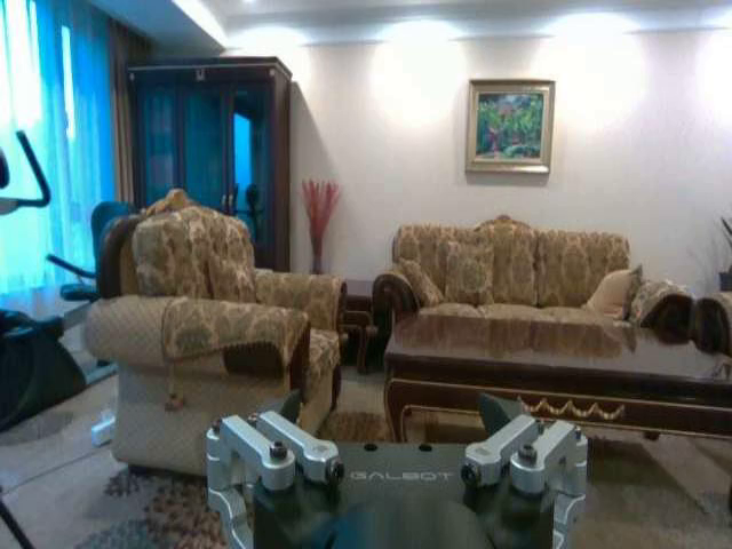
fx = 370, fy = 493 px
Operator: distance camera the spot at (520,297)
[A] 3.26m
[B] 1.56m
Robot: A
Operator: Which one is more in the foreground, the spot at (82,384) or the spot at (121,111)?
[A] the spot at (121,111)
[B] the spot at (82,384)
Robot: B
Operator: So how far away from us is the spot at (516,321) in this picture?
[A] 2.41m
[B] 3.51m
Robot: A
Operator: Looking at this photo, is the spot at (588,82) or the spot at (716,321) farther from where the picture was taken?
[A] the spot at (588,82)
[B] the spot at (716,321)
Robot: A
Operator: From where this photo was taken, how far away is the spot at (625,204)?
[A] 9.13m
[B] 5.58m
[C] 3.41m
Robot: C
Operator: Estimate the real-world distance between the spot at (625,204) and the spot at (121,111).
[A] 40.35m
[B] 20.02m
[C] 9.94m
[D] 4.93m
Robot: D
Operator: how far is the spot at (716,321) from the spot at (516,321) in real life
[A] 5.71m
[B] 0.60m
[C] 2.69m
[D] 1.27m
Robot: D
